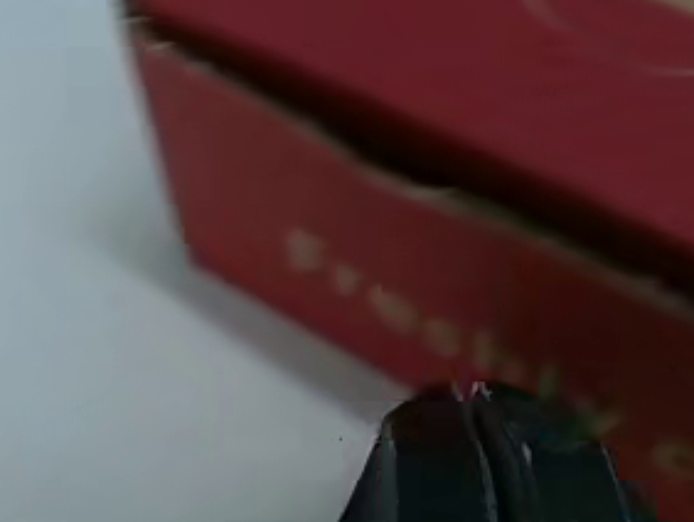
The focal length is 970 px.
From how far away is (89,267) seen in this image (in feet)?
0.441

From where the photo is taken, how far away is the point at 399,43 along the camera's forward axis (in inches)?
3.97

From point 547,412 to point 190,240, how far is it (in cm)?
6.6

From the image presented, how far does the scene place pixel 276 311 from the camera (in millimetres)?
130

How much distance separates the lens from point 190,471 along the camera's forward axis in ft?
0.382

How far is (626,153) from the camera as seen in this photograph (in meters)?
0.090

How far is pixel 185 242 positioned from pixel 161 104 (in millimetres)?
23

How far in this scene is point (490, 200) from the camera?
94mm

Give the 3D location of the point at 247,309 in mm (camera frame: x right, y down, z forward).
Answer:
(-13, 7, 131)

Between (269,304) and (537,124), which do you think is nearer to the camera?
(537,124)

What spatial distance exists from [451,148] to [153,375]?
54mm

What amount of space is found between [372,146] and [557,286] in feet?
0.077

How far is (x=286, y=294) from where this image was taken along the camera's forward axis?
12.4cm

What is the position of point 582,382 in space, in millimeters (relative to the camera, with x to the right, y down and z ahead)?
(25, 13, 101)

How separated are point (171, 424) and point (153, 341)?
0.013 m

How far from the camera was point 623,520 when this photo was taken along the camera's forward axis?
6.7cm

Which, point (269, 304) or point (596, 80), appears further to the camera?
point (269, 304)

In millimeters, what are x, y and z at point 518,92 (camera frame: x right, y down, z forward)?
(17, -16, 96)

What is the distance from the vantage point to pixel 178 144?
0.384 ft

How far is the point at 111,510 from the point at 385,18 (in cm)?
6.4
